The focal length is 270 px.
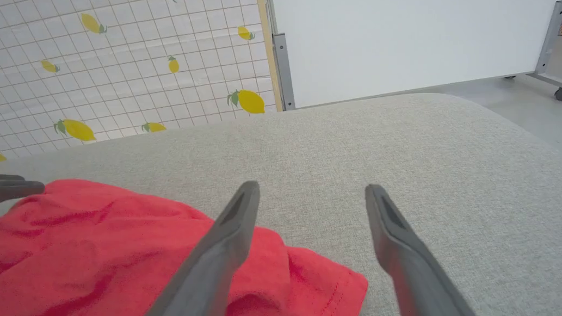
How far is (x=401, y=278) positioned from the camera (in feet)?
0.231

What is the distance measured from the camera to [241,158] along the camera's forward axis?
12.17 inches

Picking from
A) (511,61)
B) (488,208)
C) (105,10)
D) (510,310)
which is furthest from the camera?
(511,61)

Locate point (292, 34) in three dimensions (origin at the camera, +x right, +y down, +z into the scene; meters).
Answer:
(0.042, -0.446, 0.977)

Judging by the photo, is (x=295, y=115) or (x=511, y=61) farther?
(x=511, y=61)

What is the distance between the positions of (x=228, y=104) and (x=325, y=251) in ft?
2.653

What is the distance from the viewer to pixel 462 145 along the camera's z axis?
27.5cm

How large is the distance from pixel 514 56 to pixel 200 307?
1480 millimetres

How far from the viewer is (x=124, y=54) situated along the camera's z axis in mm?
830

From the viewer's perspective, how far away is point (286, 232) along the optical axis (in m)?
0.207

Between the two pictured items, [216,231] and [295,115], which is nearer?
[216,231]

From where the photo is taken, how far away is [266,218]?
0.222m

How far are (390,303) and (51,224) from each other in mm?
238

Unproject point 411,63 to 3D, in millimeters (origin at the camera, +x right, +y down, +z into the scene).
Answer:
(525, -381, 1053)

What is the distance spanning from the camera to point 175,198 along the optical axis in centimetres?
26.2

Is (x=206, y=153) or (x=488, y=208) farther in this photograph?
(x=206, y=153)

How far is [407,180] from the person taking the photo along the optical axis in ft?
0.776

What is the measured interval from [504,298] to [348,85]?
1.031 metres

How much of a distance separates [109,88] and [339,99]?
82.1 centimetres

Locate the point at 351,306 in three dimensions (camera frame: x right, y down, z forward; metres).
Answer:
(0.040, 0.084, 0.146)

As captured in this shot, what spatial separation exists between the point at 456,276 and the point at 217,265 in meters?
0.161

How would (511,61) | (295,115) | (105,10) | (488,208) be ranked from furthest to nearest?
(511,61), (105,10), (295,115), (488,208)

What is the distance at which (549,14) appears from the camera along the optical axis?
37.51 inches
